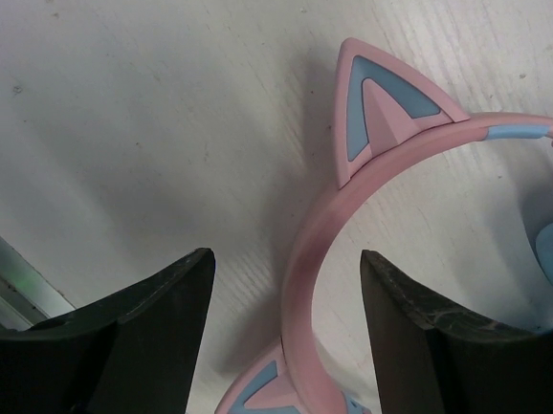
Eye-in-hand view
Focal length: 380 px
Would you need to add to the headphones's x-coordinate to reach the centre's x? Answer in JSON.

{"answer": "no"}

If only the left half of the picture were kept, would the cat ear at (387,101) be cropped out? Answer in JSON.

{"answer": "yes"}

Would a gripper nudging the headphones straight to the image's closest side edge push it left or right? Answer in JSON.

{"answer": "right"}

